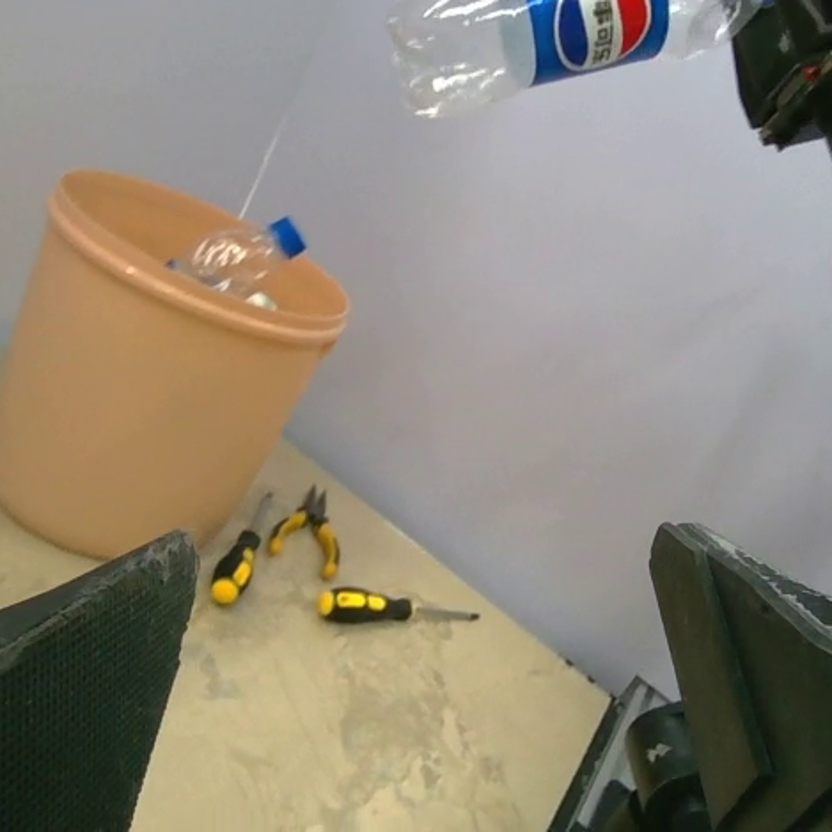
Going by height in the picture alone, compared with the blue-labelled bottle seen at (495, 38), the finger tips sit lower.
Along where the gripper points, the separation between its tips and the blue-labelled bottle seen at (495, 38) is 0.31 meters.
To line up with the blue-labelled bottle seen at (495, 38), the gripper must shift right.
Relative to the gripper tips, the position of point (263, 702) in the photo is lower.
